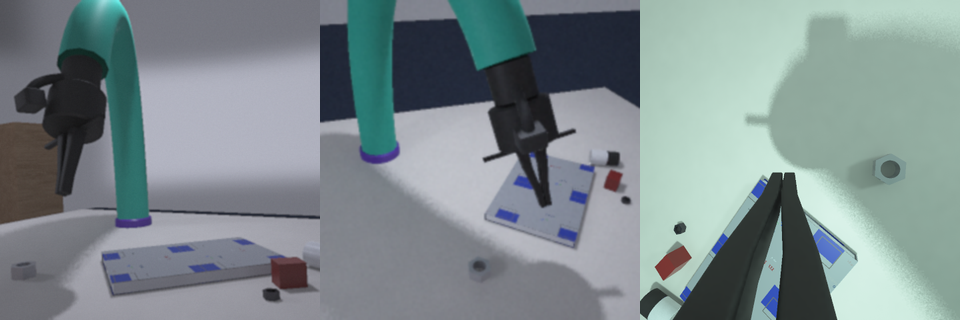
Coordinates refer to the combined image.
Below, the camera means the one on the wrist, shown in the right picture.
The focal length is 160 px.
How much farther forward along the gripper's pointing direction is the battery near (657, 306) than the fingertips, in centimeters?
Around 5.6 centimeters

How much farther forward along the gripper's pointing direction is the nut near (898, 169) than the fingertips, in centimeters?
Around 7.4 centimeters

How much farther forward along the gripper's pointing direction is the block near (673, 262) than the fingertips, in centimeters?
Around 7.6 centimeters

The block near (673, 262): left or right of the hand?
Left

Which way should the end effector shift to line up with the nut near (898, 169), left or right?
Right

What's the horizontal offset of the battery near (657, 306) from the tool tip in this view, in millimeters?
Left: 215 millimeters

